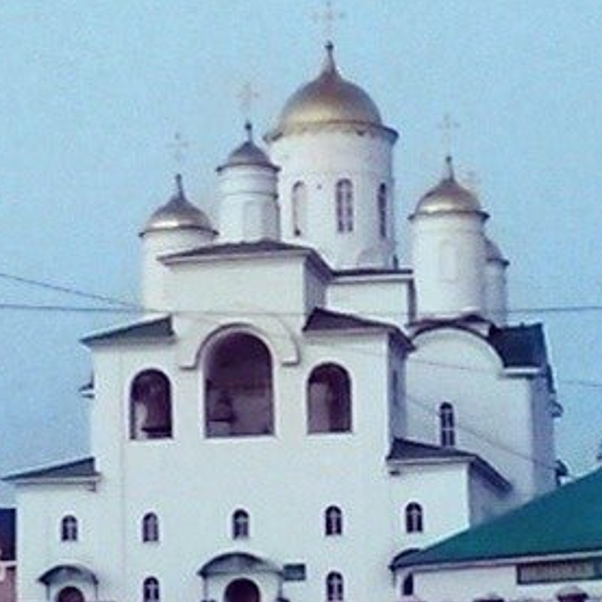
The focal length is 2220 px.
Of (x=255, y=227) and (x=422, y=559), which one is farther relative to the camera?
(x=255, y=227)

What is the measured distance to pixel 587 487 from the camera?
39653 millimetres

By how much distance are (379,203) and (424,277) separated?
2.47m

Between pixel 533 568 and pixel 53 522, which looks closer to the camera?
pixel 533 568

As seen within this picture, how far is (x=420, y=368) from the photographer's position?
58045mm

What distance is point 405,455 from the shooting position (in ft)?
165

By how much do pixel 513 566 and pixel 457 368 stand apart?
65.2ft

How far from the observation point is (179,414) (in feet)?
167

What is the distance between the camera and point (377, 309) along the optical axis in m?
57.1

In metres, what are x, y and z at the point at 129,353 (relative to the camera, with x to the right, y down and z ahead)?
(-3.98, 1.21, 51.51)

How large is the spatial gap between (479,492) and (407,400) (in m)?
6.55

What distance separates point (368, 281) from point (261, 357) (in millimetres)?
5475

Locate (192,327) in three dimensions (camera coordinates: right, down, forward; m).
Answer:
(-2.49, 0.60, 50.86)

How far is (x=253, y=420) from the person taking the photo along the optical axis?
53.0m

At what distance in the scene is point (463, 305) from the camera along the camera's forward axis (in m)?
59.4

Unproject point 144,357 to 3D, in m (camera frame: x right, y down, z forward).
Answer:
(-3.62, 1.31, 51.47)

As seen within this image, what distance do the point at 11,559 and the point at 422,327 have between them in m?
18.9

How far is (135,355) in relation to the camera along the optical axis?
169 ft

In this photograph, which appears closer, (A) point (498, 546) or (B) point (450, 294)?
(A) point (498, 546)

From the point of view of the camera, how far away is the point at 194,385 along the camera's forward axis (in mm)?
50897

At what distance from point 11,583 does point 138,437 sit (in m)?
20.3
